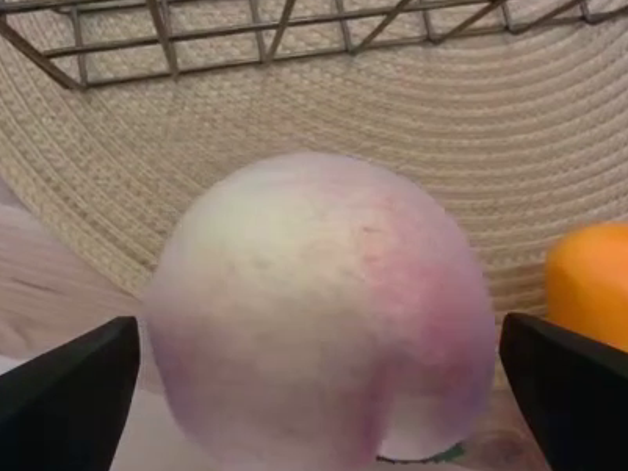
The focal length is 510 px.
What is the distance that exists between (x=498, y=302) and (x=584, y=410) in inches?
3.21

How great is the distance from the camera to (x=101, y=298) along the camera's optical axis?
14.6cm

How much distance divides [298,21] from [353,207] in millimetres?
73

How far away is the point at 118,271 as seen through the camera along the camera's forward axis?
147 mm

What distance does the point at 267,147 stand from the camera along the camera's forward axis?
0.525 ft

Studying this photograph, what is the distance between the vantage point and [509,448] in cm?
16.0

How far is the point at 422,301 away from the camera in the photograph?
99mm

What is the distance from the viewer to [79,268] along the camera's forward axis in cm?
14.6

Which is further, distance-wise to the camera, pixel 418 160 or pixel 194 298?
pixel 418 160

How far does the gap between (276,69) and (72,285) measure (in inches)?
3.66

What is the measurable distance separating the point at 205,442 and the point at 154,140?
0.09 metres

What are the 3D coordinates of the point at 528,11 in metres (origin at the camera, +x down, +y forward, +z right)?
(-0.078, 0.185, 0.074)

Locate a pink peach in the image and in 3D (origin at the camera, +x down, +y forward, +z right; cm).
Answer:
(318, 324), at (1.7, 9.6, 0.1)

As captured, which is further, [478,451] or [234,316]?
[478,451]

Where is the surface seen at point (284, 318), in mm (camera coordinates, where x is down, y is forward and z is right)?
(16, 96, -6)

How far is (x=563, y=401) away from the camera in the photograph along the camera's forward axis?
9.0 cm

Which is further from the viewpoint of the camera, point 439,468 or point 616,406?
point 439,468

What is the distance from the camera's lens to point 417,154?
16.8 cm
